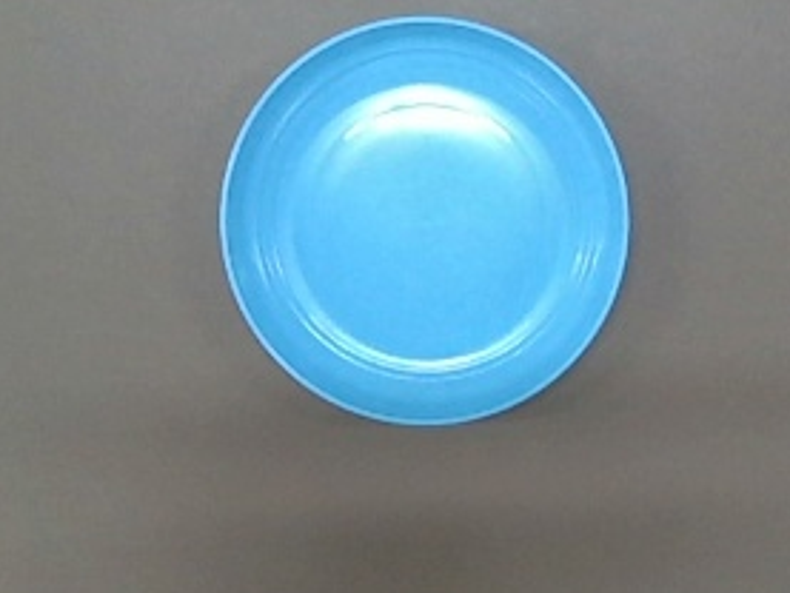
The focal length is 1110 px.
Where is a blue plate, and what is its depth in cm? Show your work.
Position in the image: (423, 186)
Endpoints: (221, 220), (626, 220)
Span in the image = 626 - 221 = 405 px
True span: about 19.6 cm
Distance = focal length * true span / span in the image = 1110 * 19.6 / 405 = 53.7 cm
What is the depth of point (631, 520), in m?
0.569
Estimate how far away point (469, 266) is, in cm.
55.2
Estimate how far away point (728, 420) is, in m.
0.564
